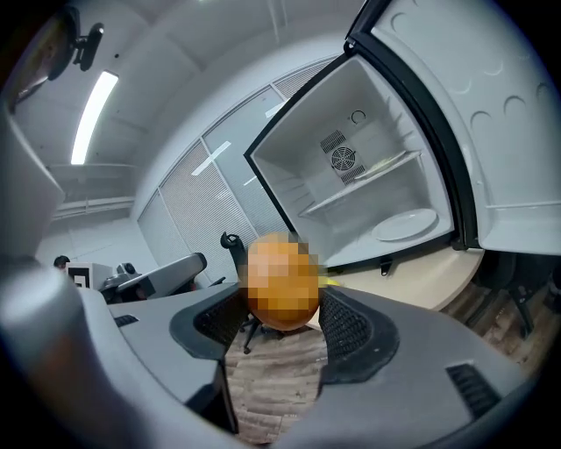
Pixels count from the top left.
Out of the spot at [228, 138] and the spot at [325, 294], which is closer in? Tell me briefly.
The spot at [325, 294] is in front.
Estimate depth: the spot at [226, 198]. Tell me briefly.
148.3 centimetres.
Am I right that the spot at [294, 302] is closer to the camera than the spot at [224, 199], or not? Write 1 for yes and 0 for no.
1
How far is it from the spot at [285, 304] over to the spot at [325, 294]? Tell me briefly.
Just about 2.8 centimetres.
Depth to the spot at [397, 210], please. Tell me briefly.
Close to 36.0 centimetres.
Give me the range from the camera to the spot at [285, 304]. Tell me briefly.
Looks like 7.9 centimetres.
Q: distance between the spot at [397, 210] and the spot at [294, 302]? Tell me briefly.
They're about 48.2 centimetres apart.
